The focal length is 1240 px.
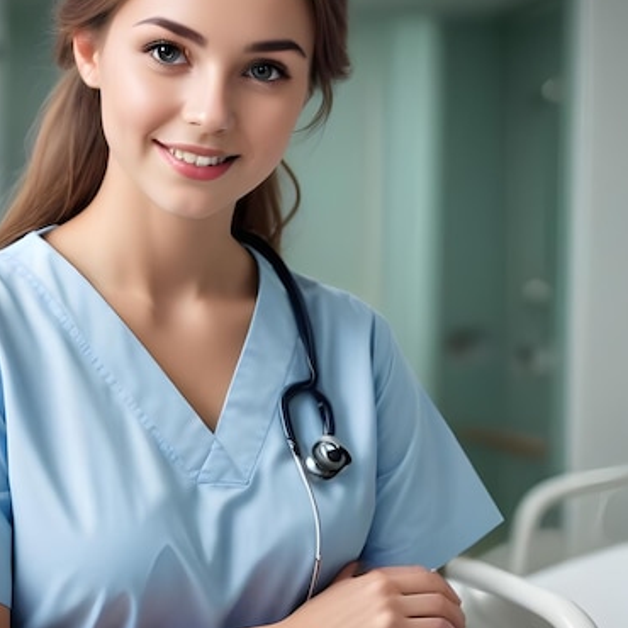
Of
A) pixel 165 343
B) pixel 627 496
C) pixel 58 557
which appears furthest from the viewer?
pixel 627 496

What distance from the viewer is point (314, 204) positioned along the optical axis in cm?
383

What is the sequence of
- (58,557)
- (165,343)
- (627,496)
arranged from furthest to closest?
(627,496) > (165,343) > (58,557)

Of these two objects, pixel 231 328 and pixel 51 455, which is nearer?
pixel 51 455

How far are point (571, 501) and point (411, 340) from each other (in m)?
0.68

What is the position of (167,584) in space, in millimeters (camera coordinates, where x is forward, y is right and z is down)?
(879, -104, 192)

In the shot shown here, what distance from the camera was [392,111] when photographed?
3851mm

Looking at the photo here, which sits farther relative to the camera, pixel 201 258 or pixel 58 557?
pixel 201 258

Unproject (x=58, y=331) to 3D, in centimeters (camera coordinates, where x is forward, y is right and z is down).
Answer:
(96, -20, 1)

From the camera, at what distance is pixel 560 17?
3.84 meters

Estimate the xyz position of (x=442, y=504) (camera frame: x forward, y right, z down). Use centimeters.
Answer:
(109, 11, 17)

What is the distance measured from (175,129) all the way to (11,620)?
0.38 m

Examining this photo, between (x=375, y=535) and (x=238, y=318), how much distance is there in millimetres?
218

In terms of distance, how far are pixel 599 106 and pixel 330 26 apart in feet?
9.53

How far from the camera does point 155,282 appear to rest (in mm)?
1036

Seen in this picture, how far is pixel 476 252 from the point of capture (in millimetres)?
3929

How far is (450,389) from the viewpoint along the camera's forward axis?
12.8 ft

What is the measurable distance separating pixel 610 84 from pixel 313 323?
287 centimetres

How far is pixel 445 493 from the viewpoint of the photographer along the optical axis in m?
1.10

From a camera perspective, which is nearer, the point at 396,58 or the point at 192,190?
the point at 192,190

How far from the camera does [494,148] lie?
3.92m

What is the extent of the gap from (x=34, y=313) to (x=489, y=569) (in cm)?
47

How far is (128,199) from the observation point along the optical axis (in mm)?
1013
